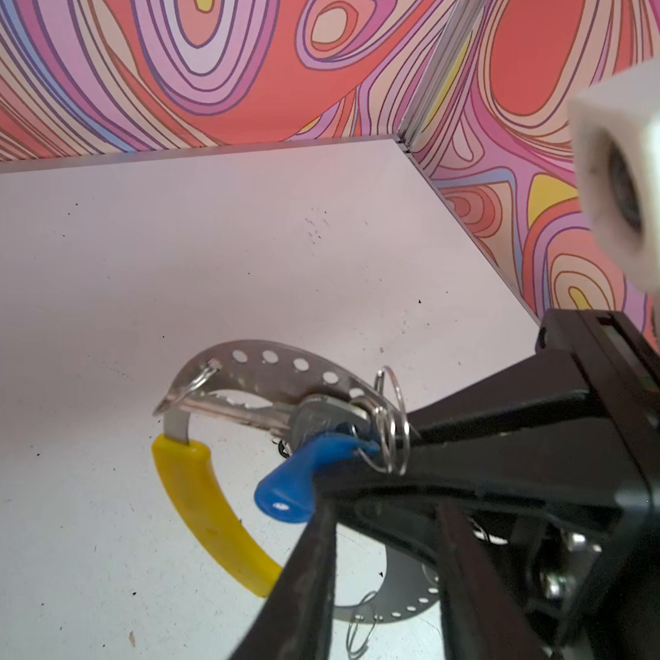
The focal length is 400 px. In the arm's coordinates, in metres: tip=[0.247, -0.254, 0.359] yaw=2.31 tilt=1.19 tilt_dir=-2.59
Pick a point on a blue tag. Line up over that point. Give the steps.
Blue tag: at (283, 495)
Where the gripper would land: (215, 618)
Gap right in the picture ≈ -0.018 m (measured parallel to the ground, though from here the point appears right of the landing spot)
Gap up in the picture ≈ 0.013 m
Picture right, in the arm's axes = (cos(yaw), sin(yaw)) = (cos(2.31), sin(2.31)) = (-0.674, 0.739)
Picture up, in the arm's axes = (-sin(yaw), cos(yaw)) = (-0.739, -0.674)
Move = gap right × picture right + gap up × picture up = -0.018 × (-0.674, 0.739) + 0.013 × (-0.739, -0.674) = (0.003, -0.022) m
Target = tip + move = (0.247, -0.254) + (0.003, -0.022) = (0.250, -0.276) m
Distance to move = √(0.003² + (-0.022)²) = 0.022 m
Already lined up (within 0.02 m)? 0.022 ≥ 0.02, so no
